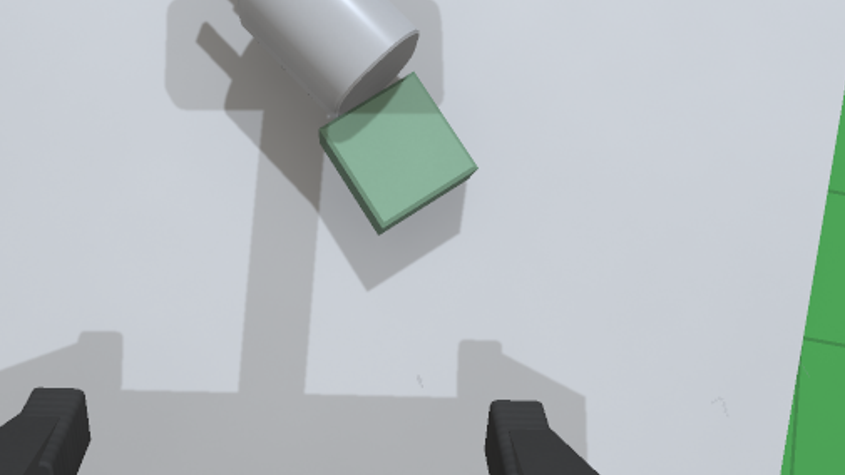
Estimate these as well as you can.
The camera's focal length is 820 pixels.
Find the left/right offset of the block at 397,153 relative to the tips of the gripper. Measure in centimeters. right 2.4 cm
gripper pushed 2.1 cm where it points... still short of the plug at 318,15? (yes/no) yes
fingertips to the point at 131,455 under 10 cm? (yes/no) yes
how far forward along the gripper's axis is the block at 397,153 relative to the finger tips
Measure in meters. 0.049 m
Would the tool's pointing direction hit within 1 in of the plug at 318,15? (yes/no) no
